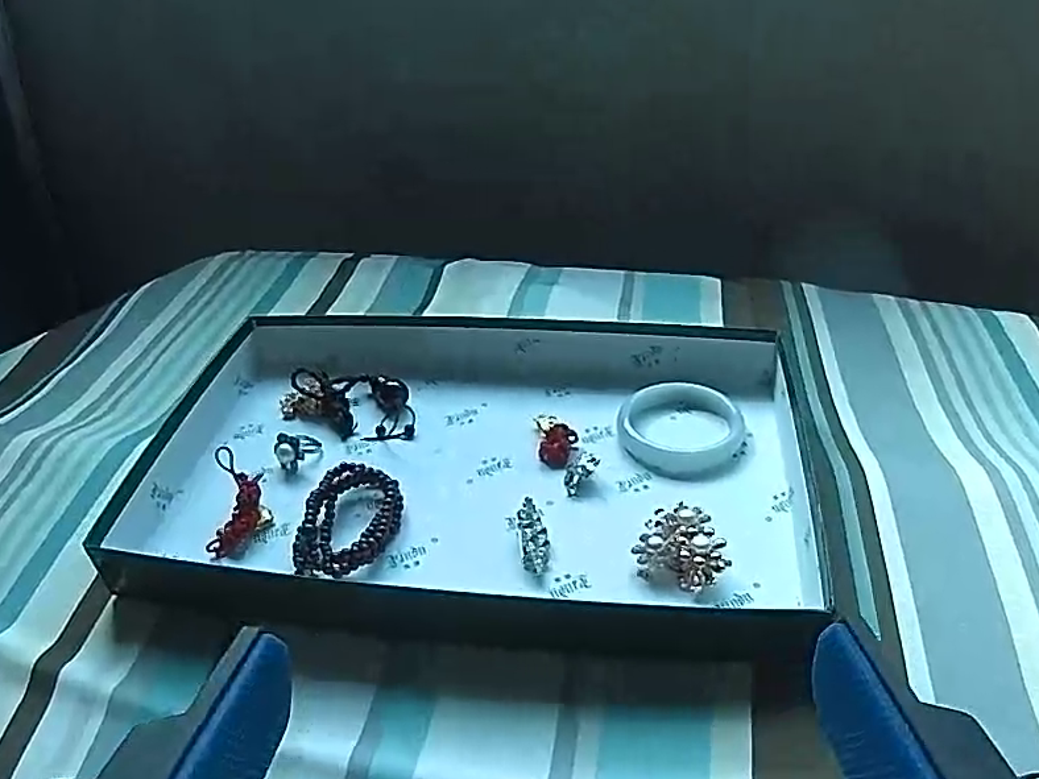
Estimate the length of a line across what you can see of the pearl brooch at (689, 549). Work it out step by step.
Physical size ≈ 4.2 cm
Endpoints: (639, 534), (729, 561)
Size in the image = sqrt((729 - 639)^2 + (561 - 534)^2) = 94 px
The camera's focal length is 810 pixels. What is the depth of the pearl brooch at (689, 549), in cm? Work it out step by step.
Distance from the camera = focal length * physical size / size in the image = 810 * 4.2 / 94 = 36.2 cm
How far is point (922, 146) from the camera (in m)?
0.732
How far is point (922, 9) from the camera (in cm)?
65.0
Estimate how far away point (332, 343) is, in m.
0.489
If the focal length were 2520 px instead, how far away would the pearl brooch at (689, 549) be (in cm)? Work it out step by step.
Distance from the camera = focal length * physical size / size in the image = 2520 * 4.2 / 94 = 112.6 cm
